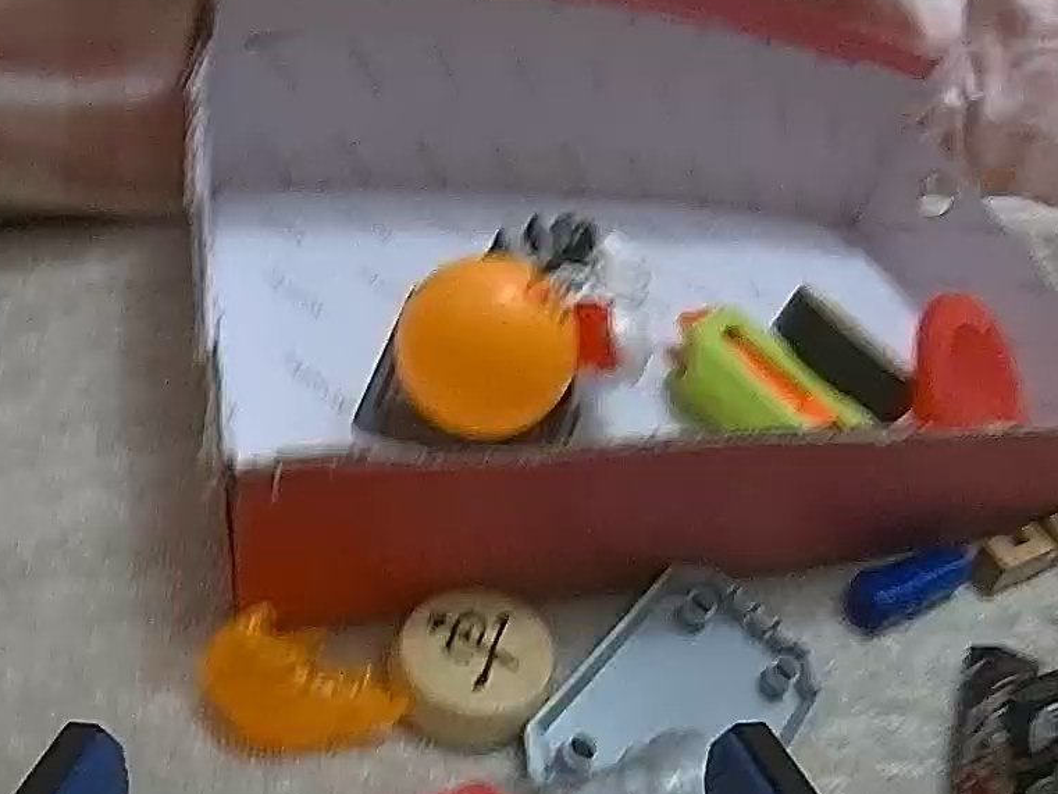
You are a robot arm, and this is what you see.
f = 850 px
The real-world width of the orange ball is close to 0.04 metres.
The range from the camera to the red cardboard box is 0.25 metres.
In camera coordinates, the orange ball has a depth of 0.17 metres.
